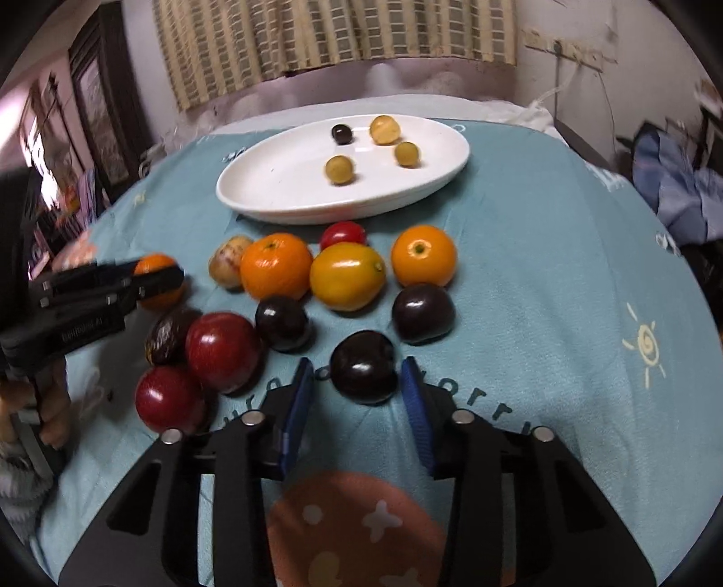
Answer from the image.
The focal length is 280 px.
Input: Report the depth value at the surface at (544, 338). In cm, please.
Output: 11.4 cm
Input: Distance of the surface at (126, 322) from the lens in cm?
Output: 18.3 cm
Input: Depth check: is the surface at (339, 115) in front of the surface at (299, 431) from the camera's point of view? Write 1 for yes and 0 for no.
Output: 0
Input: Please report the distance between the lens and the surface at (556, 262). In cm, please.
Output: 13.5 cm
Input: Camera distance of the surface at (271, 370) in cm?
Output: 13.5 cm
